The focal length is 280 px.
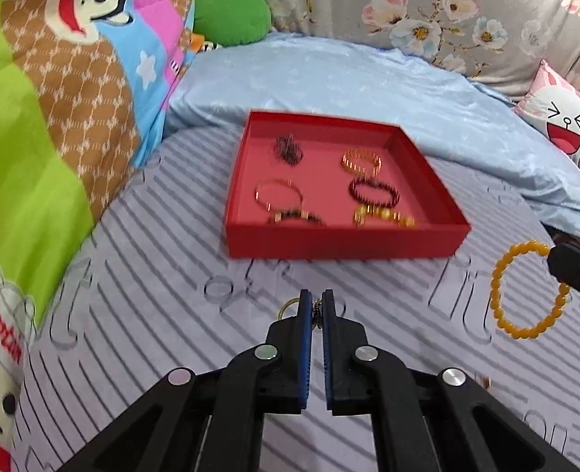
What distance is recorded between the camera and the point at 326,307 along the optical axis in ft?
0.348

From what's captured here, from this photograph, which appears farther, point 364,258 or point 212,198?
point 212,198

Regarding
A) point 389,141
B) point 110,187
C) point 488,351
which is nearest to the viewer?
point 488,351

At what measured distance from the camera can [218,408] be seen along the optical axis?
58mm

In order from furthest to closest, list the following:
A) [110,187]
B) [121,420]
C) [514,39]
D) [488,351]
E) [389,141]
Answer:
[514,39] > [389,141] > [110,187] > [488,351] > [121,420]

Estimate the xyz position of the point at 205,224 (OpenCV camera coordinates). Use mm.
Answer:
(-88, -11, 286)

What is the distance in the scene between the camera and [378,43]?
3.070ft

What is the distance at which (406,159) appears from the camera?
381 mm

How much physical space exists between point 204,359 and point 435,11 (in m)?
1.293

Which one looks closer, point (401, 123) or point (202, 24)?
point (401, 123)

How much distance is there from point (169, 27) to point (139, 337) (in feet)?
1.721

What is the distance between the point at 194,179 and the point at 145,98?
6.86 inches

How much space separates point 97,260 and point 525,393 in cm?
44.1

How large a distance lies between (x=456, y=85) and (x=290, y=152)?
0.890m

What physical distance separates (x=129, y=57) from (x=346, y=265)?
398 millimetres

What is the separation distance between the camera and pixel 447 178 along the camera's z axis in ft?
1.303

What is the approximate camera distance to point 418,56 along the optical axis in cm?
94.0

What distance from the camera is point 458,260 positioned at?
27.9cm

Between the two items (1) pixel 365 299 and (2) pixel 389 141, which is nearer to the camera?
(1) pixel 365 299

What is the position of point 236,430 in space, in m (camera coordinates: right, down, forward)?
(-0.013, 0.044, 0.052)

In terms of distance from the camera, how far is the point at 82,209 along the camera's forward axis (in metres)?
0.248

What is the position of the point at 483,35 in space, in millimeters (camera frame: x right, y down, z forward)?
(795, -845, 746)

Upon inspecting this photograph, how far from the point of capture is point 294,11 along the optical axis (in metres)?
0.861
